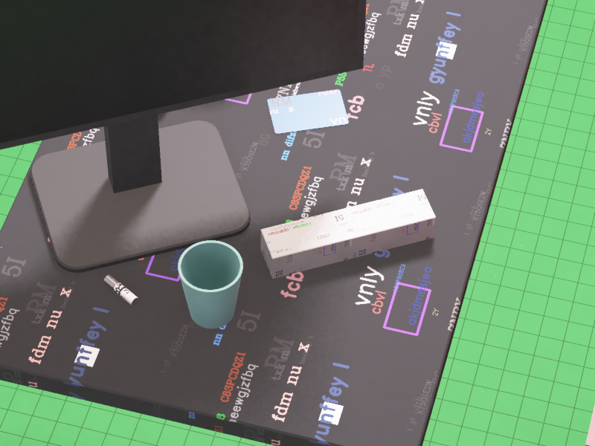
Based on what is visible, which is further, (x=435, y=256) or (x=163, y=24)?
(x=435, y=256)

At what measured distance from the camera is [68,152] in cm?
240.0

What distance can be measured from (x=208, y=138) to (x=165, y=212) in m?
0.117

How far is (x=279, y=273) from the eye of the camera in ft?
7.546

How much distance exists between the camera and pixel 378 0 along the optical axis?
256.7 cm

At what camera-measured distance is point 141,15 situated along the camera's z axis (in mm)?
2146

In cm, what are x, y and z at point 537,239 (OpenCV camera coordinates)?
(39.4, 2.8, 350.6)

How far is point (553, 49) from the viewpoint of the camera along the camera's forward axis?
3.772 meters

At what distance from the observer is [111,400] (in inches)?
87.58

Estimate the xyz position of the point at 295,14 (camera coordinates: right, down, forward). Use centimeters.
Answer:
(-0.2, -21.7, 221.5)

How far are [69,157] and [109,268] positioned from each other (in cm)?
15.8

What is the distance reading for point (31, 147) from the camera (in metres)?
3.621

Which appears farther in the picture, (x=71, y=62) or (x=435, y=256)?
(x=435, y=256)

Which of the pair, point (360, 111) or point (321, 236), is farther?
point (360, 111)

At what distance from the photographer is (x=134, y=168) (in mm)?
2341

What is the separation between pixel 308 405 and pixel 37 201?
403mm

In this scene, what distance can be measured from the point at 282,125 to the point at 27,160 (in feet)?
4.081
